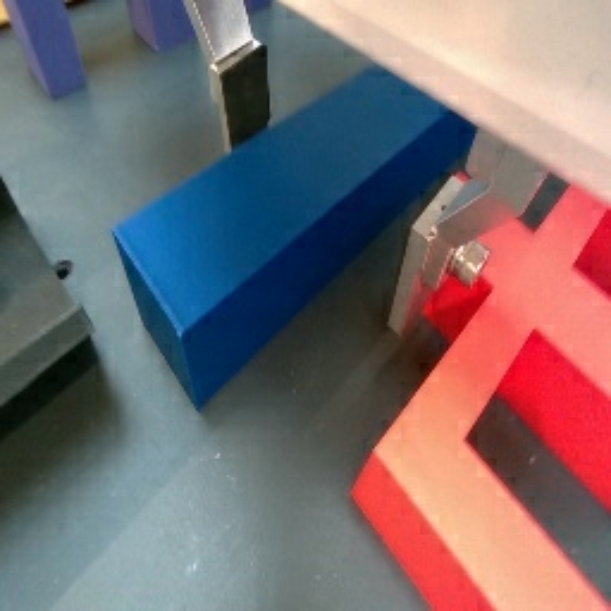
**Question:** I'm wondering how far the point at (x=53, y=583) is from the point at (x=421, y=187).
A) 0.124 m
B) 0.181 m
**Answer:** B

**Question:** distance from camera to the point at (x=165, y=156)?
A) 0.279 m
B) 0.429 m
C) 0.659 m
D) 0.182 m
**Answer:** D

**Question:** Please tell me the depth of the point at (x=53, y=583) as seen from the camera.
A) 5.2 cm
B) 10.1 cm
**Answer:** B

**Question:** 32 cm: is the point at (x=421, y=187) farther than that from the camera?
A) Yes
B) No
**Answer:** B

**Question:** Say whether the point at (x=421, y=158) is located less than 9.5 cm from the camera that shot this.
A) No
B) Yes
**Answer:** A

